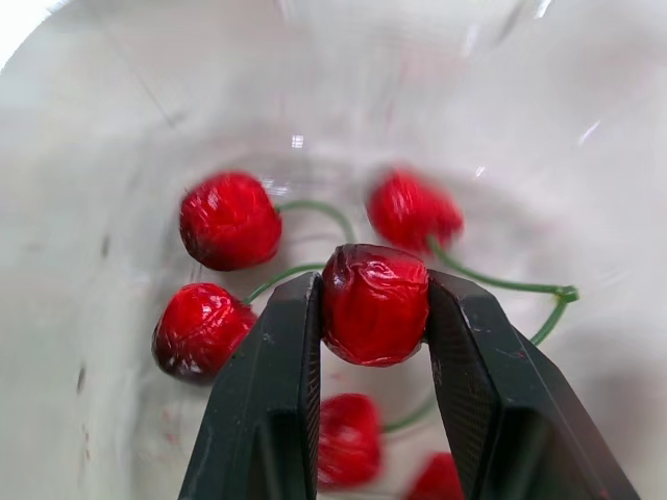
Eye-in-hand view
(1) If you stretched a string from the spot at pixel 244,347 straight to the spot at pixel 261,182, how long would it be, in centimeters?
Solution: 8.3 cm.
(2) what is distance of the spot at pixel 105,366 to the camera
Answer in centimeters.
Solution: 13.0 cm.
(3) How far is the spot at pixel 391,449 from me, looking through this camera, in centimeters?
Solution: 12.0 cm.
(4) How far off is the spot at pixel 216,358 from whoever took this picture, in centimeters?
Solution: 11.5 cm.
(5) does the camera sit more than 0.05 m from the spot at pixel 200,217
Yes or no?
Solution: Yes.
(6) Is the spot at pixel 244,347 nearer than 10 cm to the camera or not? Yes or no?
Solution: Yes.
